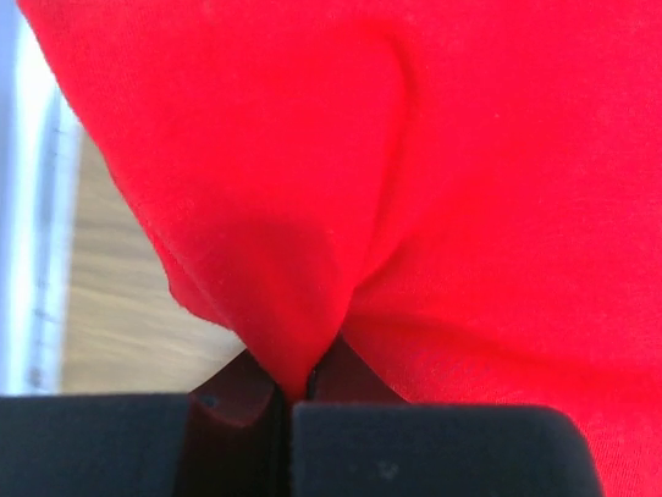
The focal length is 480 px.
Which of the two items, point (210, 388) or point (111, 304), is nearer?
point (210, 388)

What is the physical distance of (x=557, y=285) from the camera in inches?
5.21

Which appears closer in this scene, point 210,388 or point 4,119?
point 210,388

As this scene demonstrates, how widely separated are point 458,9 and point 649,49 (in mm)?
50

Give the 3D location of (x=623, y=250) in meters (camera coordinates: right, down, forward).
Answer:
(0.080, 0.001, 0.130)

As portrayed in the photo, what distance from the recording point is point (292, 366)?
0.302 feet

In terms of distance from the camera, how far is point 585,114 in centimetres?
12.5

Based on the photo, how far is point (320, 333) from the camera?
113mm

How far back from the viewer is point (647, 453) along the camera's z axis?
13.6 cm

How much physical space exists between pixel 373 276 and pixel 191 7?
84mm

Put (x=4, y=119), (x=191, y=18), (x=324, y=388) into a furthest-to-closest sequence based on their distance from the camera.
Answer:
(x=4, y=119)
(x=191, y=18)
(x=324, y=388)

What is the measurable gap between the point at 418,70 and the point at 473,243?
0.048 m

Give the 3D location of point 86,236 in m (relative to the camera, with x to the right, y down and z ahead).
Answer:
(-0.082, -0.004, 0.159)

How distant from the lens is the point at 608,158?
0.127 metres

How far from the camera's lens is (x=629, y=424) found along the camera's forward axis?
0.135 metres

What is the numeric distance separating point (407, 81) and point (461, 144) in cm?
2.2

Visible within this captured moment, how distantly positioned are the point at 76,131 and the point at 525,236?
0.140 meters

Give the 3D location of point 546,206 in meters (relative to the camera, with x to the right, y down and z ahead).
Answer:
(0.058, -0.011, 0.128)

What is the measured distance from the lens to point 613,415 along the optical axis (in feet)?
0.443

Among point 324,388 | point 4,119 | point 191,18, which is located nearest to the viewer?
point 324,388

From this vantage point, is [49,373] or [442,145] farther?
[49,373]

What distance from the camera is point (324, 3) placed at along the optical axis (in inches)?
4.76
